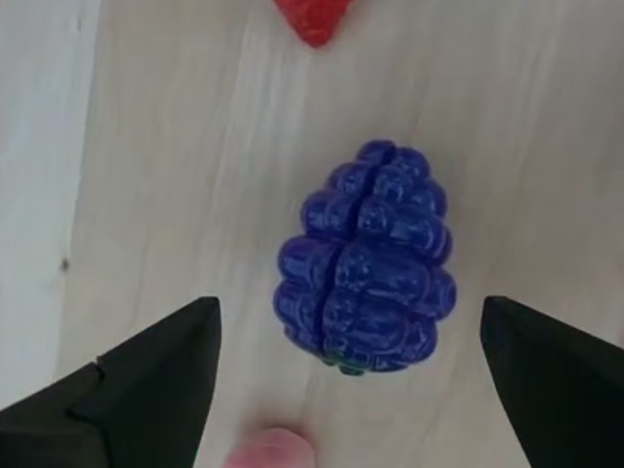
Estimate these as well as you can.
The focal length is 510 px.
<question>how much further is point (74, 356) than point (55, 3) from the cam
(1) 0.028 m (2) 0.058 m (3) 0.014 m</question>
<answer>(1)</answer>
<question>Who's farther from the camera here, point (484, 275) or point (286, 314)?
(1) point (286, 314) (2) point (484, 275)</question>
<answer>(2)</answer>
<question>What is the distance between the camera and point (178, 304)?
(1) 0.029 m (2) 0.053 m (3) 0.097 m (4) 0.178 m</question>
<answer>(4)</answer>
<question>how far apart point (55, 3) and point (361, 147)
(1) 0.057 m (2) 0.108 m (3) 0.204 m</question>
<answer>(2)</answer>
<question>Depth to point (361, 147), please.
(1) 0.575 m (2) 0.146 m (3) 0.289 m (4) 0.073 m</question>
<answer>(2)</answer>
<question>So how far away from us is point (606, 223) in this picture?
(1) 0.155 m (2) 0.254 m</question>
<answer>(1)</answer>
